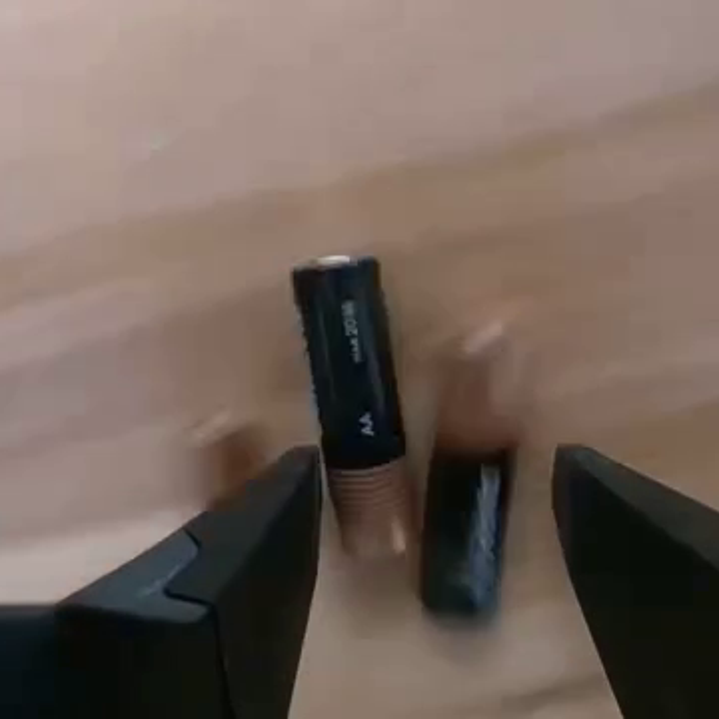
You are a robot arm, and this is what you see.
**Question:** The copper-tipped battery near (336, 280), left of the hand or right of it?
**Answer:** Left.

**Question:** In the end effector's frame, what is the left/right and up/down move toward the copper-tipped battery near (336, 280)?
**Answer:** Left by 1.9cm, up by 3.1cm.

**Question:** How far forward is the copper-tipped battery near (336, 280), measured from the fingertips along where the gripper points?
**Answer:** 0.5cm.

